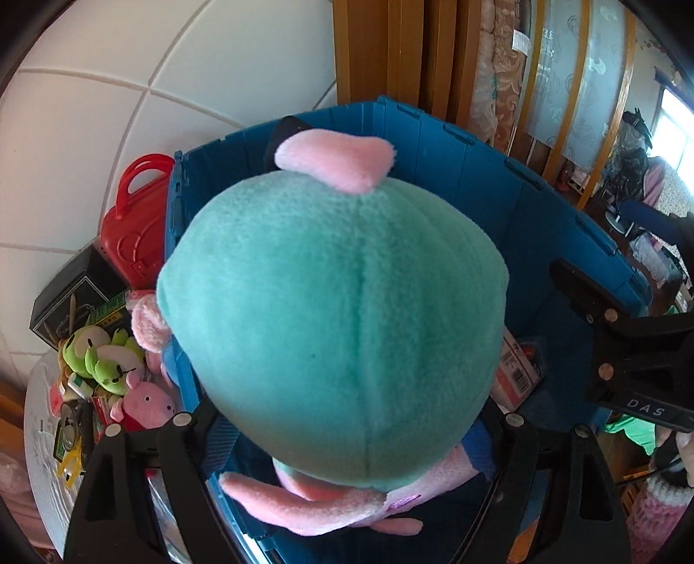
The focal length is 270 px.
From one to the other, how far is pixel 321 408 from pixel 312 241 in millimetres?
41

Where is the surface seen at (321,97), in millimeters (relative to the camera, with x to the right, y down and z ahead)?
(-65, -521, 568)

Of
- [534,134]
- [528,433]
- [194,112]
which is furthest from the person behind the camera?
[534,134]

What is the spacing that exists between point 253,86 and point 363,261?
2.132 feet

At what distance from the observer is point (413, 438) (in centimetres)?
6.6

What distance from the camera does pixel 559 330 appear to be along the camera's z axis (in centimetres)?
27.2

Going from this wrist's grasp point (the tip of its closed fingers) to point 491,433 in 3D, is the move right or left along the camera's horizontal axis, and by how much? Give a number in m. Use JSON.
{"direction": "right", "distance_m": 0.048}

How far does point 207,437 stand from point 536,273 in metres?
0.374

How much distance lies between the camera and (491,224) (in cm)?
32.8

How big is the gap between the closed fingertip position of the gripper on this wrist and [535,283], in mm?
306

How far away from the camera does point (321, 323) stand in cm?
6.0

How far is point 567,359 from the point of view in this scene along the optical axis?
0.261 metres

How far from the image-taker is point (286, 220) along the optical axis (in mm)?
61

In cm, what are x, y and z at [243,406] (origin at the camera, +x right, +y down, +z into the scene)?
(-2.9, 3.2, 6.8)

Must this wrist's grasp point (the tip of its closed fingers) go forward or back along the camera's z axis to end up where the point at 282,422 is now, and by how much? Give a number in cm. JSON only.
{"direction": "back", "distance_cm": 6.5}

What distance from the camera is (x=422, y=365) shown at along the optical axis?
6.3 centimetres

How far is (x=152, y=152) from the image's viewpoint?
0.414 metres

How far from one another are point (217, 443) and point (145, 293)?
0.508m

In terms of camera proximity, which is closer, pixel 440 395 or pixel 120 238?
pixel 440 395

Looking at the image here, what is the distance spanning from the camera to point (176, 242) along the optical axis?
189mm

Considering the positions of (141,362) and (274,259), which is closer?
(274,259)

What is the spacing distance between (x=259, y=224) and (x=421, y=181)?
0.429m

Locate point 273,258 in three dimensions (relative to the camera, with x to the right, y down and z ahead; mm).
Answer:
(-17, -8, 60)

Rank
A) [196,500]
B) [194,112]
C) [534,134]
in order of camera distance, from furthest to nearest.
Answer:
[534,134] > [194,112] > [196,500]

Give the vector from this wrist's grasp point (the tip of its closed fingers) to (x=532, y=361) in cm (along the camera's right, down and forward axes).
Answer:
(25.7, 5.8, 16.4)

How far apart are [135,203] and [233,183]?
0.206 metres

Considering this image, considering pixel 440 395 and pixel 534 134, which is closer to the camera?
pixel 440 395
